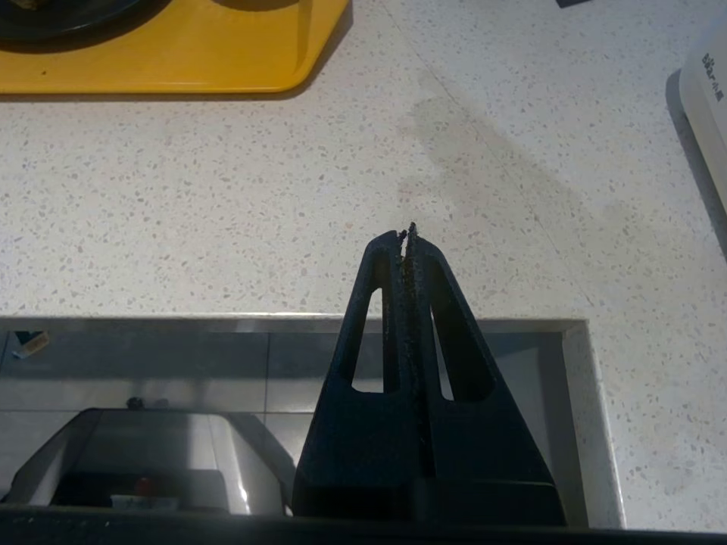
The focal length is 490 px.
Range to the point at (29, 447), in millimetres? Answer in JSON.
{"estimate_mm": 1047}

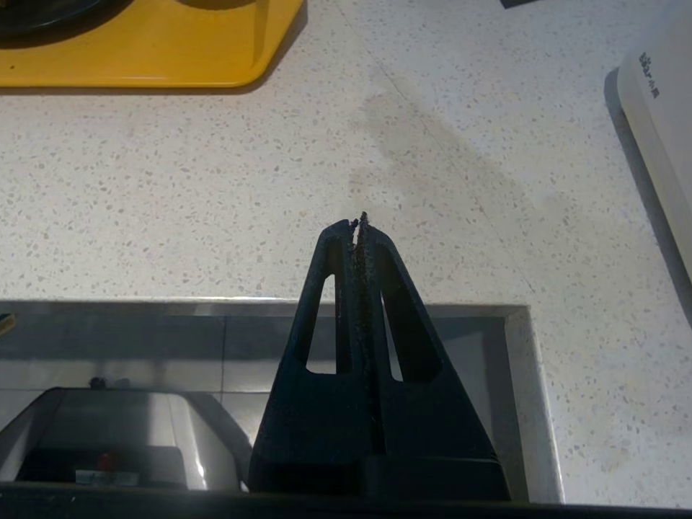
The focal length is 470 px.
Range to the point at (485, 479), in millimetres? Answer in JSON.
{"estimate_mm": 70}

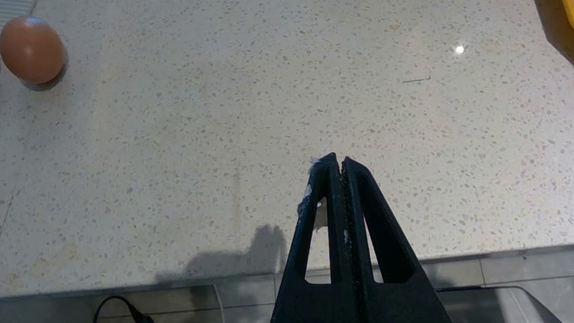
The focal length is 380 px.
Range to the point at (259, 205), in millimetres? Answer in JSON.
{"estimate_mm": 296}

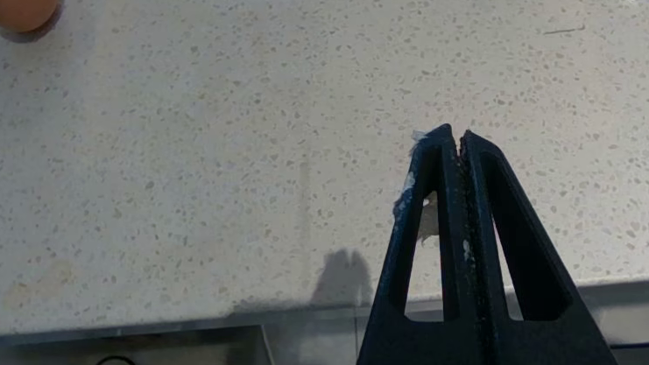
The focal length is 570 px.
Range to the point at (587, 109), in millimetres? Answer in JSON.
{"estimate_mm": 306}

